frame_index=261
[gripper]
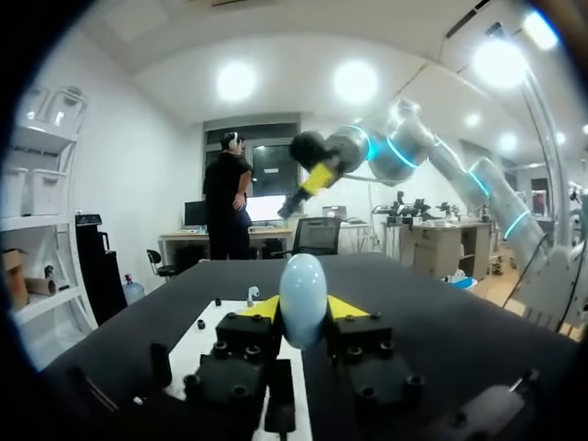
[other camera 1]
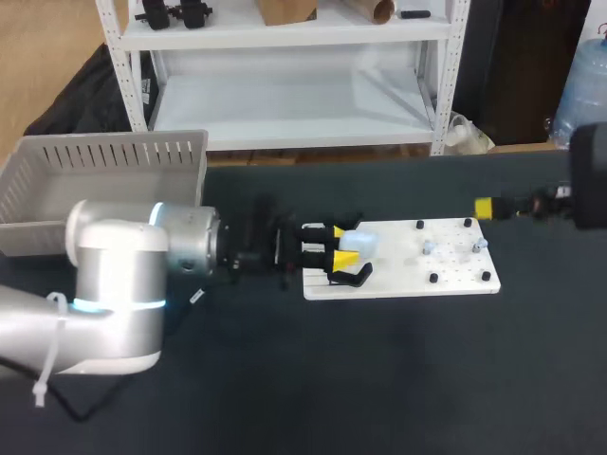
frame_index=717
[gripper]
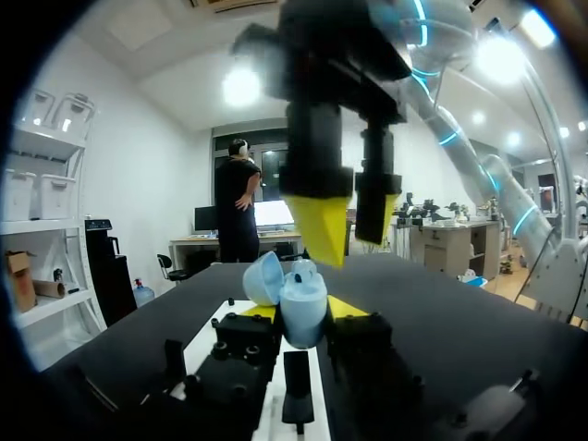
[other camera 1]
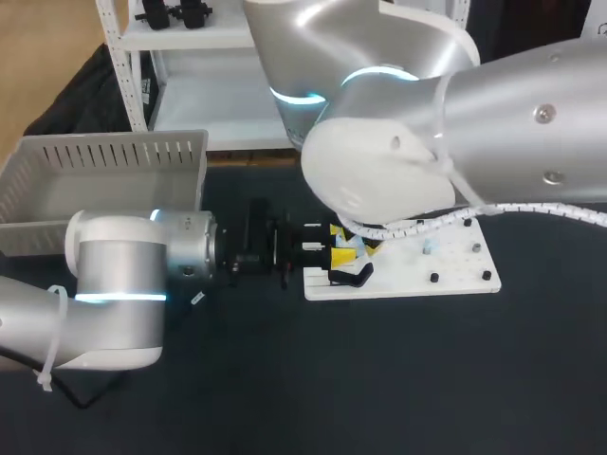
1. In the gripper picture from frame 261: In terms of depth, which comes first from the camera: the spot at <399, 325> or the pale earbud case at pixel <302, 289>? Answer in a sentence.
The closer one is the pale earbud case at pixel <302, 289>.
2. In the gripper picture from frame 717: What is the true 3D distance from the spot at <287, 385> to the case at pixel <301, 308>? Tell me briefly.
Somewhere around 0.09 m.
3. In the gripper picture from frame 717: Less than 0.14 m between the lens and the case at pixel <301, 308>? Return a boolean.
True
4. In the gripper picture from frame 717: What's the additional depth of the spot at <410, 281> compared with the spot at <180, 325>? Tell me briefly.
0.12 m behind.
